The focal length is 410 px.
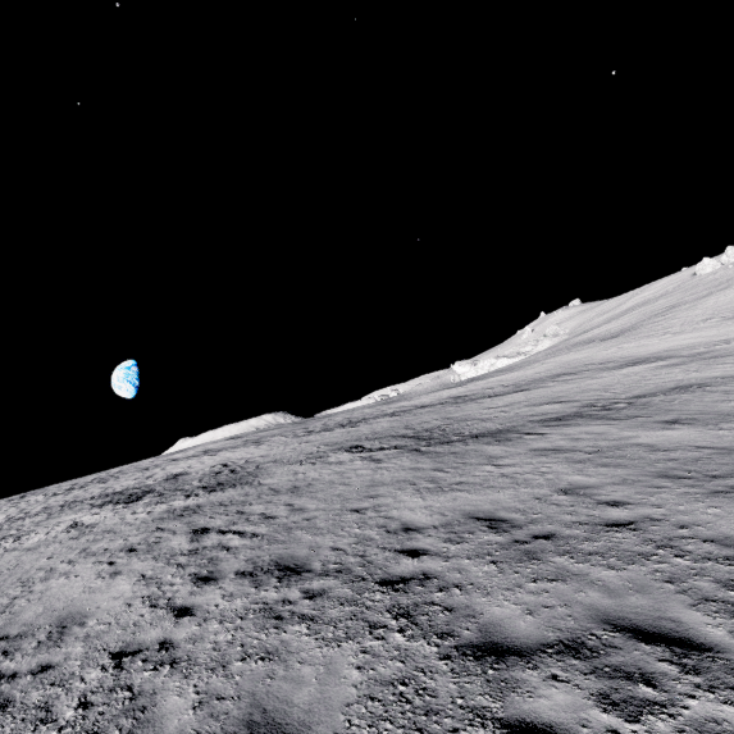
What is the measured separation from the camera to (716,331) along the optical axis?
34.3 m

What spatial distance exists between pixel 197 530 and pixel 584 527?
10.0 meters

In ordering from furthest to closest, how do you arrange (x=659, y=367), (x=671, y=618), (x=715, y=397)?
(x=659, y=367) → (x=715, y=397) → (x=671, y=618)

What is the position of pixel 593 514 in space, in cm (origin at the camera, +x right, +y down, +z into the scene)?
(432, 285, 776)

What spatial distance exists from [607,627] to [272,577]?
216 inches

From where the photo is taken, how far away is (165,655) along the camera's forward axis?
5.63 m

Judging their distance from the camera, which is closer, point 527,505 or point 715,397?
point 527,505

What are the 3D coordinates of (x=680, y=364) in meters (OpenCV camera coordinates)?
(19.43, -0.02, 25.72)

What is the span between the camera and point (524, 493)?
9.54 metres

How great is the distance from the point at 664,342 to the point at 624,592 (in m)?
38.2

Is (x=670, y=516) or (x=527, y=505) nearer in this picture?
(x=670, y=516)

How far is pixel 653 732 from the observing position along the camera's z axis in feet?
10.9

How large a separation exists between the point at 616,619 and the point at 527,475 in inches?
246

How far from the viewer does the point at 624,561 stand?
19.5 ft

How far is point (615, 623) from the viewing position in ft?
15.4

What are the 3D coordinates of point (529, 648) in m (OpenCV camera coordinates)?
(1.83, 3.19, 4.50)

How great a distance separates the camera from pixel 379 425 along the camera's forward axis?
28.5 m

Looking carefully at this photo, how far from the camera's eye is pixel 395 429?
24831mm

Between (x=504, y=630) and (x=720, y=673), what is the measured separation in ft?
6.61

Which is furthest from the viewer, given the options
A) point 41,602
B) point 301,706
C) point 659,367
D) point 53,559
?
point 659,367

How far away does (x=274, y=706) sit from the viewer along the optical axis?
4.29 metres

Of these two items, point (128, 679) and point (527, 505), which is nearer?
point (128, 679)

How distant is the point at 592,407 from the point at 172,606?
18221 millimetres
